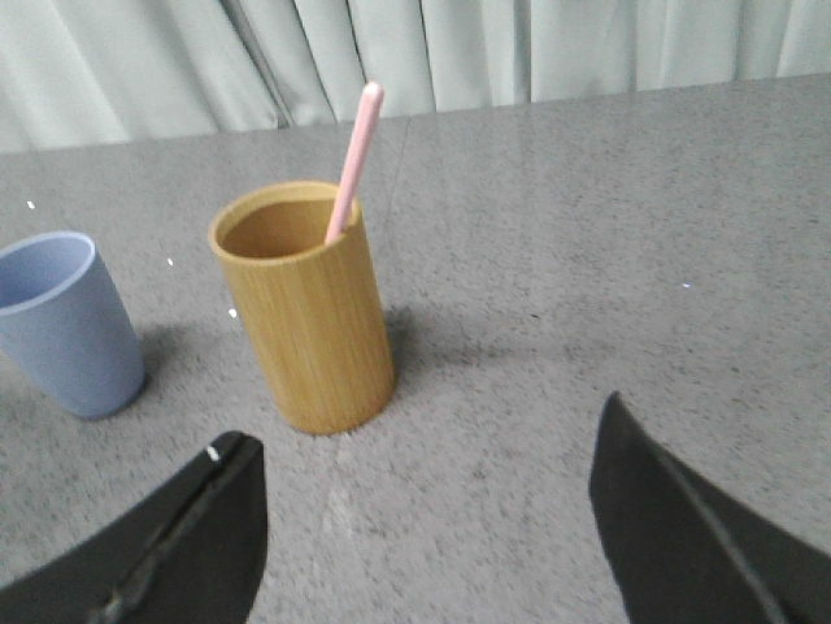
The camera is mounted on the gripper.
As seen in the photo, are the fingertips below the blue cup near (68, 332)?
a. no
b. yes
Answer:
b
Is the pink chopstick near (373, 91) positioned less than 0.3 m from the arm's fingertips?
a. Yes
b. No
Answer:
a
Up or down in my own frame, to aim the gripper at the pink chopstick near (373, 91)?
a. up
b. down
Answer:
a
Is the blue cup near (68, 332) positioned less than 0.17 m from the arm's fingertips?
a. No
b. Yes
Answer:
a
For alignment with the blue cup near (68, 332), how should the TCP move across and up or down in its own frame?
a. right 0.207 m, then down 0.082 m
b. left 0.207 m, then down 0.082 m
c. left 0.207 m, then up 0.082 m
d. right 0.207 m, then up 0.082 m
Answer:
b
